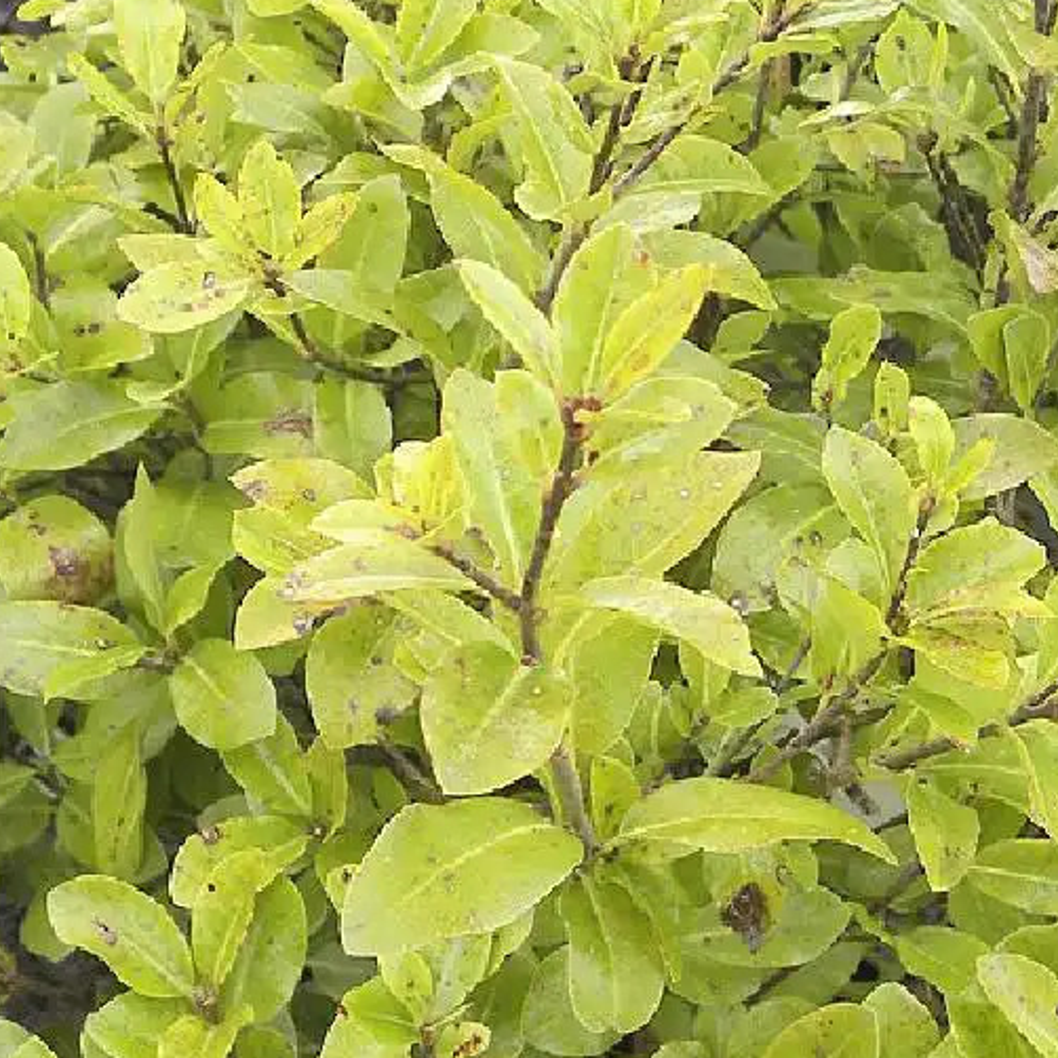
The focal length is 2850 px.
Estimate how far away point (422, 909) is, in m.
0.416
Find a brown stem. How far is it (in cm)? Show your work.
Pixel: (549, 527)
Opposite edges: (521, 654), (578, 405)
Size in the image = √((578 − 521)² + (654 − 405)²) = 255 px
Physical size ≈ 3.5 cm
Distance from the camera = focal length × physical size / size in the image = 2850 × 3.5 / 255 = 39.1 cm
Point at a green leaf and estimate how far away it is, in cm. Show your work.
Pixel: (736, 818)
Opposite edges: (624, 814), (884, 844)
Size in the image = √((884 − 624)² + (844 − 814)²) = 262 px
Physical size ≈ 4.0 cm
Distance from the camera = focal length × physical size / size in the image = 2850 × 4.0 / 262 = 43.5 cm
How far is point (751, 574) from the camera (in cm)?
50.0
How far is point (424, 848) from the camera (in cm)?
42.3
